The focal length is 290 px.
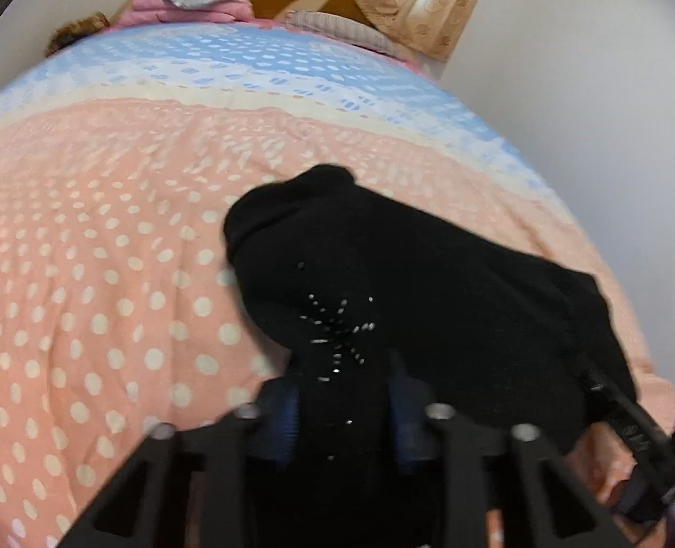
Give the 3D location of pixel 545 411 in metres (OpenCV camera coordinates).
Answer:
(0.125, 0.082, 0.128)

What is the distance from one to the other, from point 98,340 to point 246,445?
0.306ft

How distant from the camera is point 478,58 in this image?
1.405m

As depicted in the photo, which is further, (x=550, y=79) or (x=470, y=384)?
(x=550, y=79)

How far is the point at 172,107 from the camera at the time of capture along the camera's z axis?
0.786 ft

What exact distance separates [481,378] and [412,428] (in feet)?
0.274

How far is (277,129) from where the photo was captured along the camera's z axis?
0.255 metres

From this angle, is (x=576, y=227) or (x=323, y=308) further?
(x=576, y=227)

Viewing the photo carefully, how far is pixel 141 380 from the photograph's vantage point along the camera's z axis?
0.313ft

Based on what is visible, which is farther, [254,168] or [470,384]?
[254,168]

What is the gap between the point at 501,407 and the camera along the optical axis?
126 mm

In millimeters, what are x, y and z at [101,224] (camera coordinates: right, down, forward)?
(-147, -32, 135)

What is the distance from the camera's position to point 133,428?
8.2 centimetres

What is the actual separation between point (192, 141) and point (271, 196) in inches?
5.32

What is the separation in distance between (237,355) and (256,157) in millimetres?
159

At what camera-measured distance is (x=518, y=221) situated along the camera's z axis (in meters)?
0.300

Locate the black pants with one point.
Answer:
(400, 282)

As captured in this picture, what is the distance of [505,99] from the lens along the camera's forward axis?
1391 millimetres
